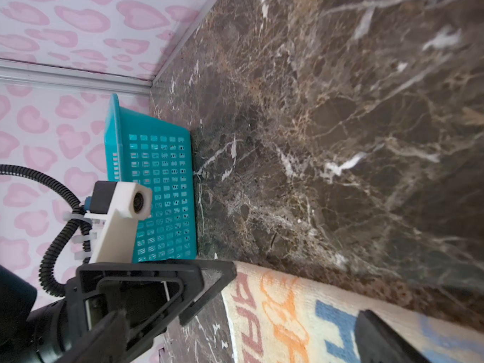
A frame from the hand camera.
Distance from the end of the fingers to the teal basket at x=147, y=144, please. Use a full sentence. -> The Euclidean distance from the gripper fingertips to the teal basket is 268 mm.
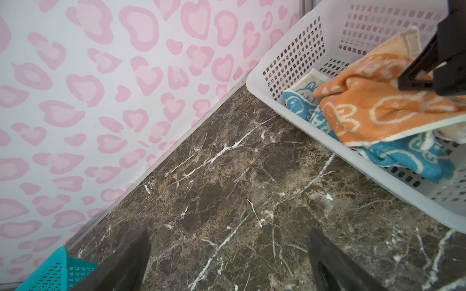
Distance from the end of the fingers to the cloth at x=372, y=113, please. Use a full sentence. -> The Euclidean distance from the gripper fingertips to the cloth at x=372, y=113 is 242 mm.
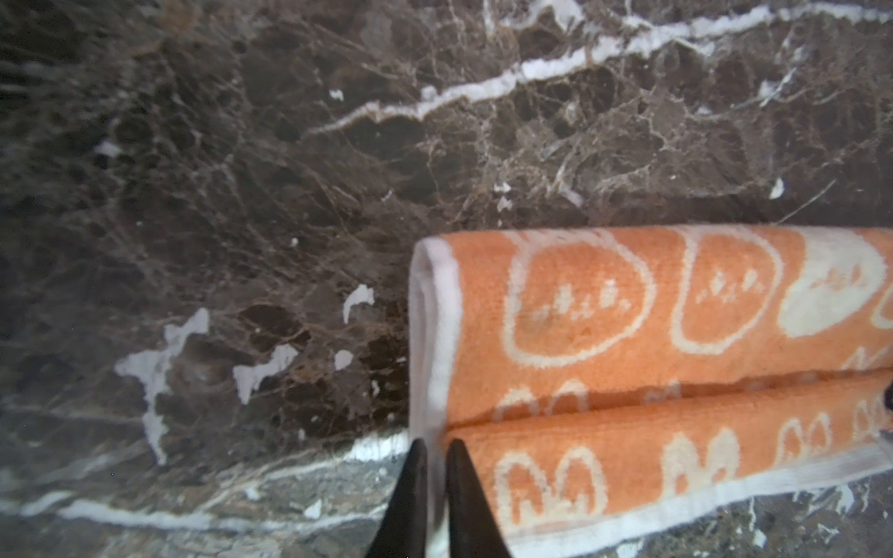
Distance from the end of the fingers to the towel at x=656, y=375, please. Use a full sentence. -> The Euclidean distance from the gripper fingertips to the towel is 79 mm.
